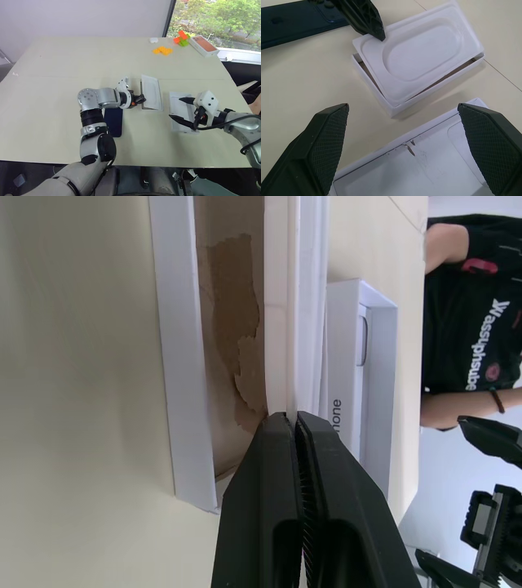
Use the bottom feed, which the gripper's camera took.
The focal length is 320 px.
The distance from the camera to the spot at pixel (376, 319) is 26.2 cm.
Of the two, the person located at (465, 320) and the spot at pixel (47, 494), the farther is the person located at (465, 320).
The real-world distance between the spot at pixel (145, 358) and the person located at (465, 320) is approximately 95.1 cm.
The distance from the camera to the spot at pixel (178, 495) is 12.2 cm.
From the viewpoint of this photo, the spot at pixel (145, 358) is 10.6 cm away.
